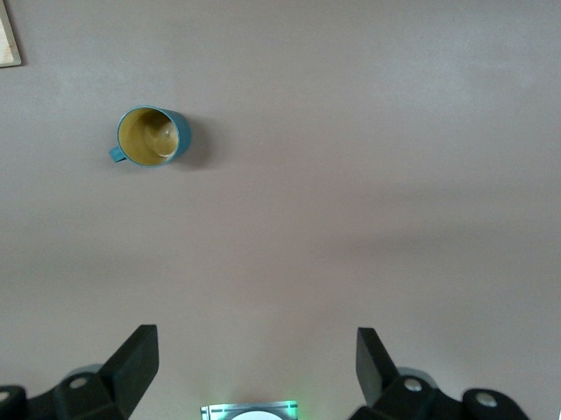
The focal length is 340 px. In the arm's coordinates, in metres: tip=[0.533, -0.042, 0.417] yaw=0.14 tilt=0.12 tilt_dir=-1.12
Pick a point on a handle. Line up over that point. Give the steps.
Handle: pixel (116, 153)
Going straight down, the gripper lands at: (264, 189)
Offset right in the image ~ -0.202 m
Offset up in the image ~ 0.069 m
Image right, in the arm's axes = (cos(yaw), sin(yaw)) = (cos(0.14), sin(0.14)) = (0.990, 0.140)
Image up, in the arm's axes = (-sin(yaw), cos(yaw)) = (-0.140, 0.990)
Move = offset right * image right + offset up * image up = -0.202 * (0.990, 0.140) + 0.069 * (-0.140, 0.990) = (-0.210, 0.040) m
New position = tip + move = (0.533, -0.042) + (-0.210, 0.040) = (0.323, -0.002) m
Length of the move = sqrt((-0.210)**2 + 0.040**2) = 0.214 m
Lined up to begin with (within 0.02 m)? 0.214 >= 0.02, so no
